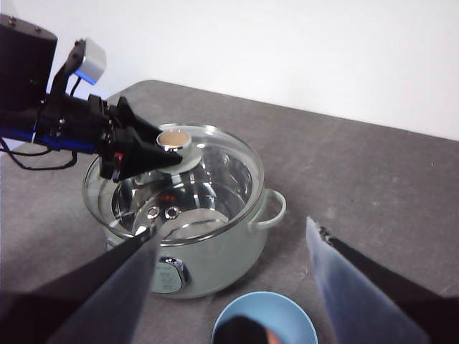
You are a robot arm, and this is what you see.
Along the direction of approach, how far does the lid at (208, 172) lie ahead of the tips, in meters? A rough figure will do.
0.40 meters along the approach axis.

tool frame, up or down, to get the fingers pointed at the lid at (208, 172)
The gripper should go down.

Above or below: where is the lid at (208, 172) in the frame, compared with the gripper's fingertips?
In the frame, the lid at (208, 172) is above the gripper's fingertips.

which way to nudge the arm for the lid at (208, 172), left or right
That's left.

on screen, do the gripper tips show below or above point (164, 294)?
In the image, the gripper tips are above point (164, 294).

